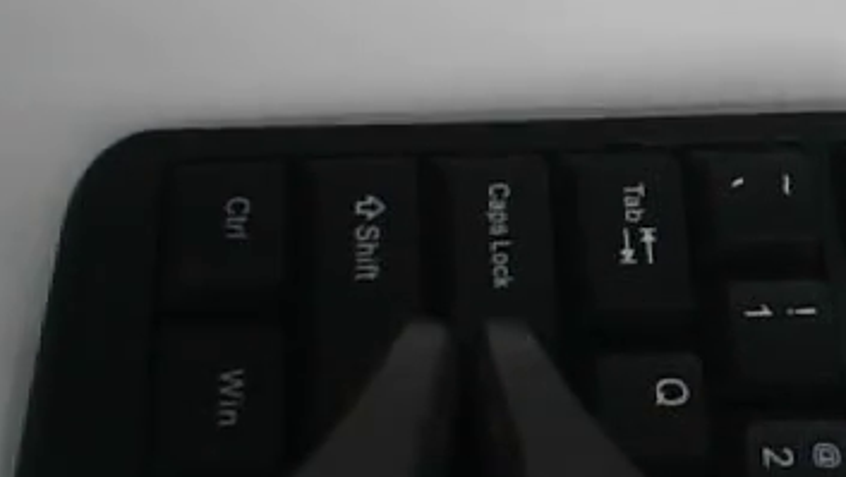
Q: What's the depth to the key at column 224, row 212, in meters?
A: 0.168 meters.
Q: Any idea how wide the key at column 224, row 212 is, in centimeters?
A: 1.7 centimeters.
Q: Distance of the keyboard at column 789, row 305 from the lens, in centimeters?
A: 16.3 centimeters.
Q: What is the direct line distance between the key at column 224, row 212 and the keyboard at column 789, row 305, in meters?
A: 0.080 meters.
